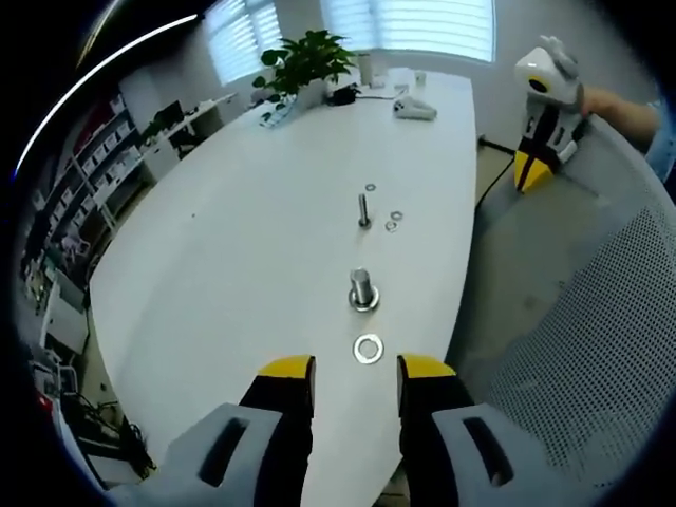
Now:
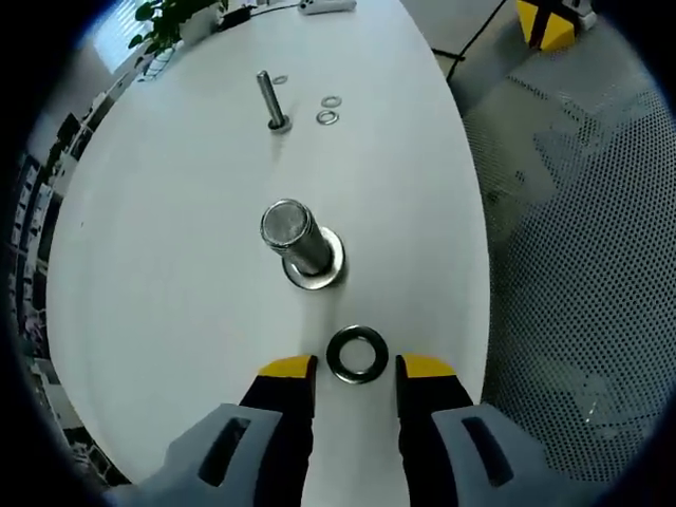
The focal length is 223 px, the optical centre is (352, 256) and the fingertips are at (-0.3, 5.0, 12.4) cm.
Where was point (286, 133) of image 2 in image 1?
[367, 230]
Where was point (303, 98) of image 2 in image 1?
[381, 208]
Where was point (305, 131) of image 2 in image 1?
[378, 232]
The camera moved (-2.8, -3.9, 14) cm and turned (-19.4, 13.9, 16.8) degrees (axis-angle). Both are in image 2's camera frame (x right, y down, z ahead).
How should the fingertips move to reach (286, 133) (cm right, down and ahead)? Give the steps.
In image 1: (367, 230)
Lens distortion: too large to triangulate
Depth ≈ 16.5 cm
Right of the camera ≈ -5.6 cm
Down from the camera ≈ -10.6 cm
From the fingertips = (right, down, depth) − fingertips = (-5.6, -10.6, 16.5) − (-0.3, 5.0, 12.4) = (-5.3, -15.6, 4.1) cm
Between the fingers? no
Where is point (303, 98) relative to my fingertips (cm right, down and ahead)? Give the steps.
In image 1: (381, 208)
Lens distortion: too large to triangulate
Depth ≈ 17.7 cm
Right of the camera ≈ -4.8 cm
Down from the camera ≈ -15.7 cm
From the fingertips = (right, down, depth) − fingertips = (-4.8, -15.7, 17.7) − (-0.3, 5.0, 12.4) = (-4.5, -20.7, 5.3) cm
Between the fingers? no
